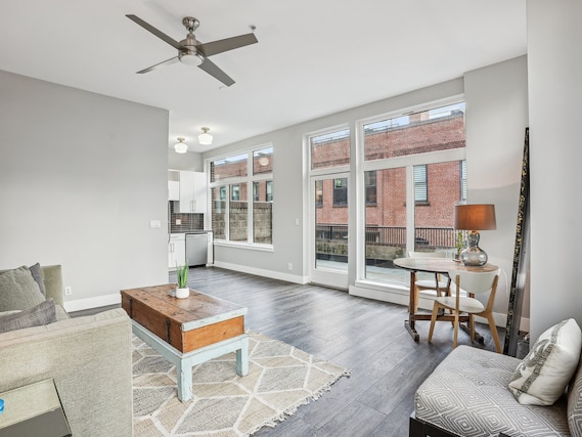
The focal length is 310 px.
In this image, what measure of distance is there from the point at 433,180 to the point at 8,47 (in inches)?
201

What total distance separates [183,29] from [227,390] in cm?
309

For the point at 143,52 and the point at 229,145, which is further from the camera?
the point at 229,145

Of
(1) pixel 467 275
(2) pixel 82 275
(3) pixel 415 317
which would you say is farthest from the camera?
(2) pixel 82 275

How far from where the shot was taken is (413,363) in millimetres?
2732

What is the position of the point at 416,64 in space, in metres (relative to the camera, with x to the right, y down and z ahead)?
(1.43, -1.75, 3.65)

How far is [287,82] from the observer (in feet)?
13.3

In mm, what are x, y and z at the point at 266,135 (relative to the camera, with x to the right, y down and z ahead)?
(-520, -1722, 6523)

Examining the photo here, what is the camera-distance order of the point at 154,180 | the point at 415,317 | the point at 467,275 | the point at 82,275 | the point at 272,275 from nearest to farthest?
the point at 467,275, the point at 415,317, the point at 82,275, the point at 154,180, the point at 272,275

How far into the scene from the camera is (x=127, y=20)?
8.87 feet

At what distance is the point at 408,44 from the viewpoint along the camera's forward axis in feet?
10.5

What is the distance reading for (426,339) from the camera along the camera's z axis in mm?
3254

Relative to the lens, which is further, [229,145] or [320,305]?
[229,145]

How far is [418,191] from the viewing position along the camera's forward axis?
14.7ft

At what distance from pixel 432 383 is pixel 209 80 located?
388 centimetres

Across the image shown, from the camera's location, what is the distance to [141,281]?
4766mm

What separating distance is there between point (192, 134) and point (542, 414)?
661cm

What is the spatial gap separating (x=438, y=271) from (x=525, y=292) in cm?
141

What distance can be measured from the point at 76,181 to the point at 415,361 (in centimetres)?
458

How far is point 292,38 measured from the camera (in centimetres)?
304

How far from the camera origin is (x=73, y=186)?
13.6 feet

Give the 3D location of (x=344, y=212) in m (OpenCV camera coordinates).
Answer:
(0.88, -0.10, 5.31)

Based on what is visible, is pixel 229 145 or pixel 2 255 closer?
pixel 2 255
